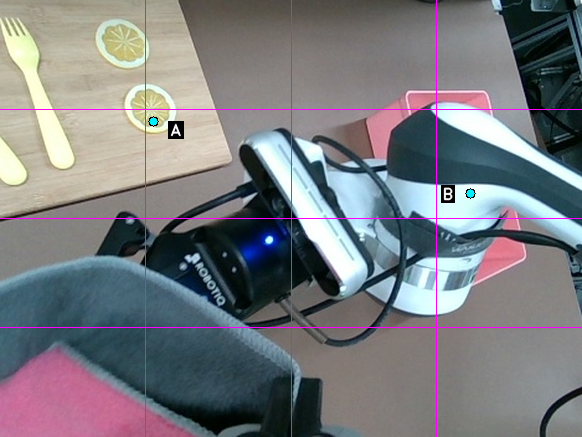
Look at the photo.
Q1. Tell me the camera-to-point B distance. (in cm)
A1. 34.0 cm.

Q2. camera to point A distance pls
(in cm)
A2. 60.2 cm.

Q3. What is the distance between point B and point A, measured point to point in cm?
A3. 40.9 cm.

